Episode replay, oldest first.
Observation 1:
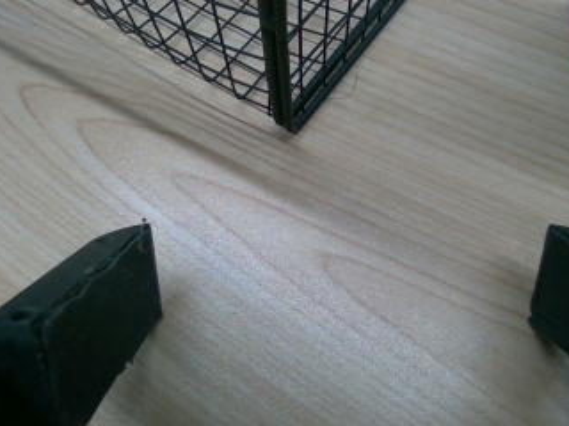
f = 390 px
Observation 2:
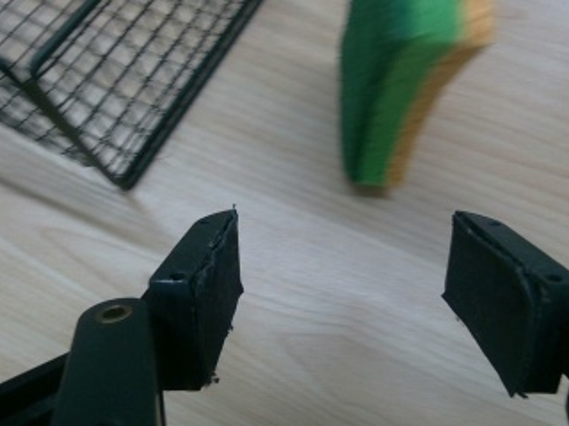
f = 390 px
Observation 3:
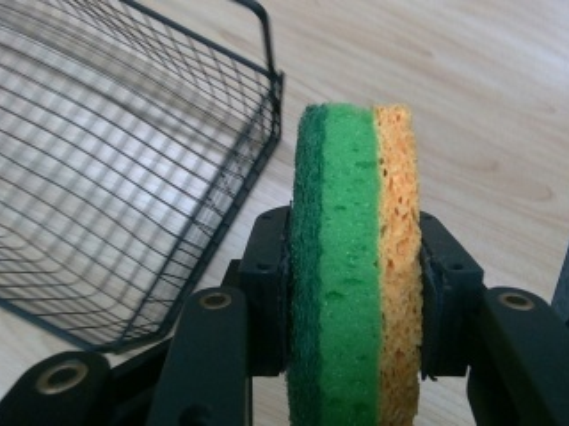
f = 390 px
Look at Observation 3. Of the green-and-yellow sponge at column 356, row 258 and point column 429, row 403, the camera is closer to the green-and-yellow sponge at column 356, row 258.
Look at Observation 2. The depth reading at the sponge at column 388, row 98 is 0.113 meters.
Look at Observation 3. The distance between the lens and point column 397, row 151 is 0.080 meters.
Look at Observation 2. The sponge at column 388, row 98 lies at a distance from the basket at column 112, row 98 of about 0.137 meters.
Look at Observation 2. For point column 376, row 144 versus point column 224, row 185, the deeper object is point column 224, row 185.
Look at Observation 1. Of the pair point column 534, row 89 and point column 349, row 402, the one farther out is point column 534, row 89.
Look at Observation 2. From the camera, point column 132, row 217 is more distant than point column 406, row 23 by 0.077 meters.
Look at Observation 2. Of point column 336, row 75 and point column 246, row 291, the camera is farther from point column 336, row 75.
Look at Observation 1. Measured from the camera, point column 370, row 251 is 0.100 meters away.
